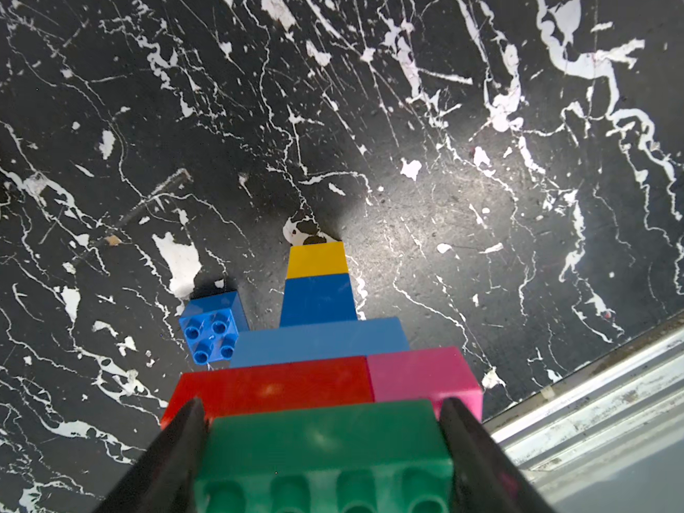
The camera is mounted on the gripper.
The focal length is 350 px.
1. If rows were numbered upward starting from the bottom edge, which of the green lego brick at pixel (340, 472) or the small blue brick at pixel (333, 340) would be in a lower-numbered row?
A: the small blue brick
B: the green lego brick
B
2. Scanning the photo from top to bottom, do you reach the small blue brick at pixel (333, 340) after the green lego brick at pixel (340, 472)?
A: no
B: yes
A
